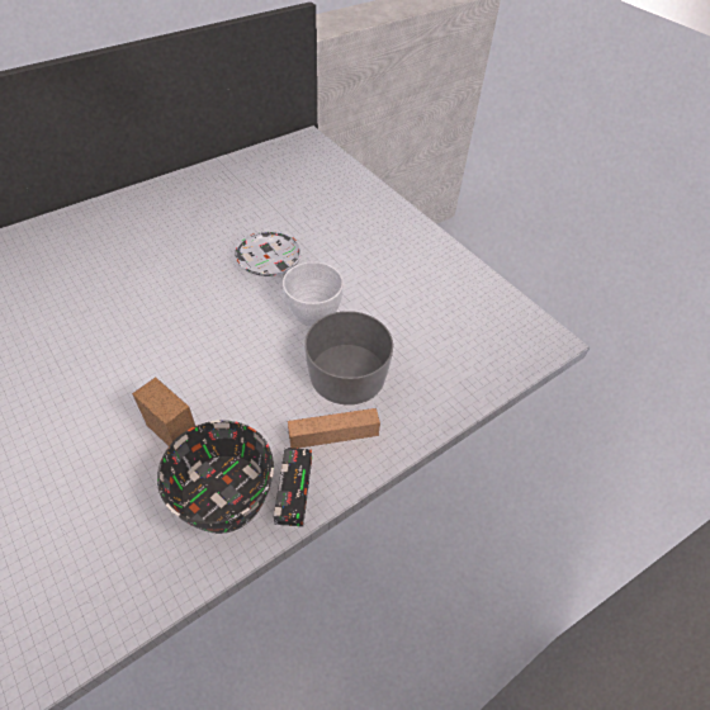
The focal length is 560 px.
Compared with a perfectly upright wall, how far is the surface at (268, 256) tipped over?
approximately 90 deg
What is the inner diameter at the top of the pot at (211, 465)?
approximately 12.8 centimetres
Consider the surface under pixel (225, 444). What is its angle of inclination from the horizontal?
approximately 75 deg
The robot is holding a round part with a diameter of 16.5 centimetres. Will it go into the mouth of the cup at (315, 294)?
no
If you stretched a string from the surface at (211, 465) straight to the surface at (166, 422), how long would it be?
approximately 8.5 centimetres
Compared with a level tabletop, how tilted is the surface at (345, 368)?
approximately 0 deg
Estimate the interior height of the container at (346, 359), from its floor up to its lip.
approximately 6.8 centimetres
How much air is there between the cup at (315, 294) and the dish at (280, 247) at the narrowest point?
approximately 5.5 centimetres
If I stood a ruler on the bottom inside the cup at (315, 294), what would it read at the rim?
approximately 6.8 centimetres
